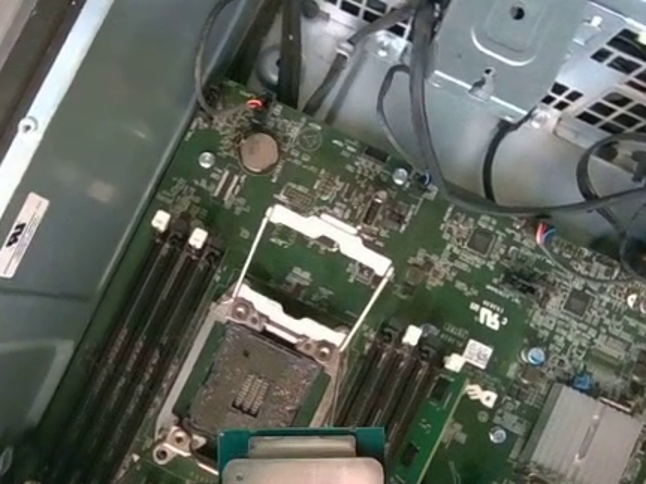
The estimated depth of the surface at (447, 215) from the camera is 315 millimetres.
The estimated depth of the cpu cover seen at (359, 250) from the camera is 308 millimetres.
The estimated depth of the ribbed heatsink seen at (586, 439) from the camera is 295 millimetres.
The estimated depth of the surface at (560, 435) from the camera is 293 millimetres.
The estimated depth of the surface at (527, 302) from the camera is 312 millimetres.
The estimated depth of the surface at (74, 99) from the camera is 186 millimetres.
